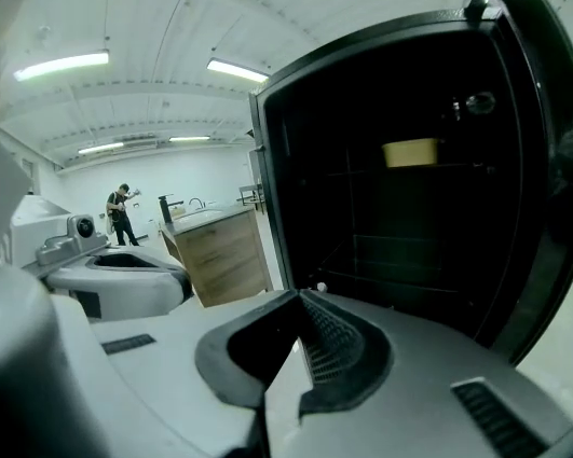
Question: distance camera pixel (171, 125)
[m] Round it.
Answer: 3.4 m

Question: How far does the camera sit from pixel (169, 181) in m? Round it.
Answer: 4.7 m

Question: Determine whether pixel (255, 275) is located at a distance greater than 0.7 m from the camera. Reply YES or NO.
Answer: YES

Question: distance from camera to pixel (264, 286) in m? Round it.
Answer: 1.1 m

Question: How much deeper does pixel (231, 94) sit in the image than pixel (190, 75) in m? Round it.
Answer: 0.9 m

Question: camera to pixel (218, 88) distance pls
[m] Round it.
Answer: 2.5 m

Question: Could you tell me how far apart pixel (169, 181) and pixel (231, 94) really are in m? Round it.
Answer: 3.5 m

